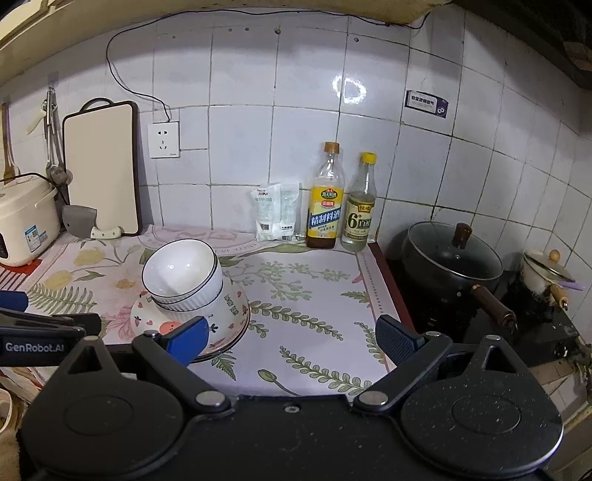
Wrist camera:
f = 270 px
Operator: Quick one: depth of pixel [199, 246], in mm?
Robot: ~461 millimetres
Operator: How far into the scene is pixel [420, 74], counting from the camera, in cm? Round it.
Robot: ~50 centimetres
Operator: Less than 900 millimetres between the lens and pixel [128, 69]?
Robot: Yes
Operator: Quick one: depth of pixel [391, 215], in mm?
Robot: ~704 millimetres
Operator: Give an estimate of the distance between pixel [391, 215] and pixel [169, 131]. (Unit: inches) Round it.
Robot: ~25 inches
